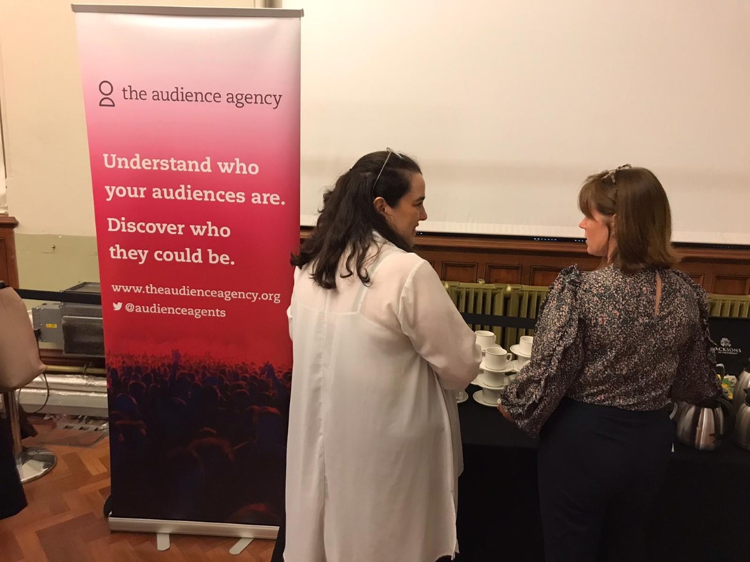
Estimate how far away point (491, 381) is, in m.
1.82
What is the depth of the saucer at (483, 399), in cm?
180.8
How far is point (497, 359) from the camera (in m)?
1.81
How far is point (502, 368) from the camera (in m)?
1.81
